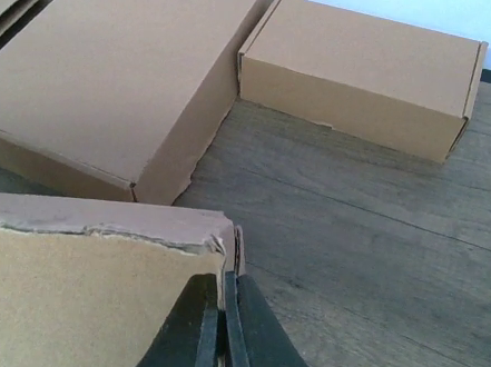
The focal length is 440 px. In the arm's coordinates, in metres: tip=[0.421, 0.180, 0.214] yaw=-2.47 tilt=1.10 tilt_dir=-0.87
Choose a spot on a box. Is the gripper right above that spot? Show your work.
Box: pixel (391, 83)
Going straight down, the gripper lands at: (219, 301)
Gap right in the picture ~ 0.125 m
Gap up in the picture ~ 0.211 m
Picture right, in the arm's axes = (cos(yaw), sin(yaw)) = (cos(-2.47), sin(-2.47)) = (-0.783, -0.622)
Picture up, in the arm's axes = (-sin(yaw), cos(yaw)) = (0.622, -0.783)
Move = gap right * picture right + gap up * picture up = 0.125 * (-0.783, -0.622) + 0.211 * (0.622, -0.783) = (0.033, -0.243) m
Target = tip + move = (0.421, 0.180) + (0.033, -0.243) = (0.454, -0.063) m
Distance to move = sqrt(0.033**2 + (-0.243)**2) = 0.245 m
Lined up (within 0.02 m)? 0.245 >= 0.02, so no
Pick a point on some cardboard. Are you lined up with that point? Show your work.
Cardboard: pixel (105, 102)
Going straight down, the gripper lands at: (219, 301)
Gap right in the picture ~ -0.093 m
Gap up in the picture ~ 0.194 m
Picture right, in the arm's axes = (cos(yaw), sin(yaw)) = (cos(-2.47), sin(-2.47)) = (-0.783, -0.622)
Picture up, in the arm's axes = (-sin(yaw), cos(yaw)) = (0.622, -0.783)
Move = gap right * picture right + gap up * picture up = -0.093 * (-0.783, -0.622) + 0.194 * (0.622, -0.783) = (0.193, -0.094) m
Target = tip + move = (0.421, 0.180) + (0.193, -0.094) = (0.614, 0.086) m
Distance to move = sqrt(0.193**2 + (-0.094)**2) = 0.215 m
Lined up (within 0.02 m)? 0.215 >= 0.02, so no
